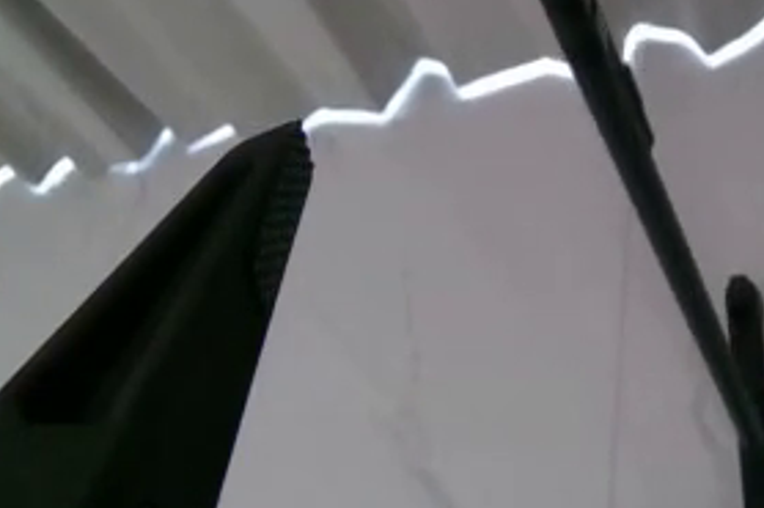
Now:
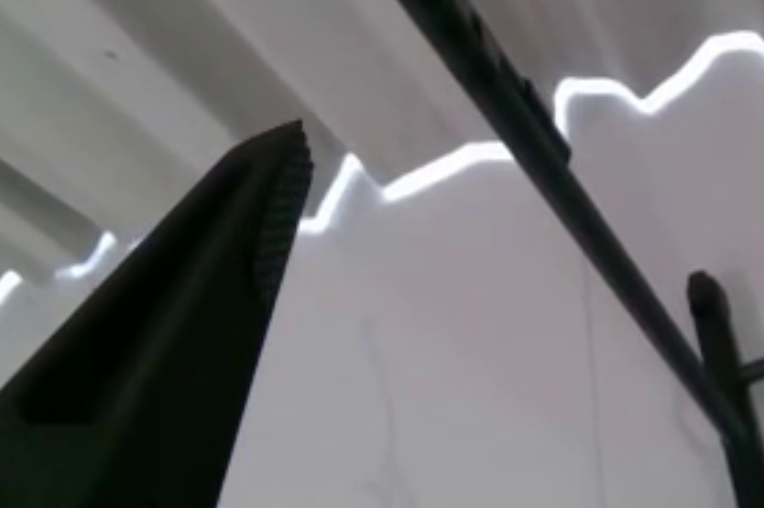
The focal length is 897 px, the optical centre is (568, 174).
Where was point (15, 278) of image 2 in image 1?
[69, 165]
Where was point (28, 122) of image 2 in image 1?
[113, 17]
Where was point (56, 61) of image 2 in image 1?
out of view
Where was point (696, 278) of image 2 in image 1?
[737, 282]
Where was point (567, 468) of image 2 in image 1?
[582, 440]
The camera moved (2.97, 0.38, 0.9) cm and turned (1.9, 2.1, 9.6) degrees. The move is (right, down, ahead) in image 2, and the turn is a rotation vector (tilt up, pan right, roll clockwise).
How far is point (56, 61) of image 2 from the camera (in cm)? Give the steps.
In image 1: out of view, so can't triangulate
Estimated depth ~ 102.8 cm
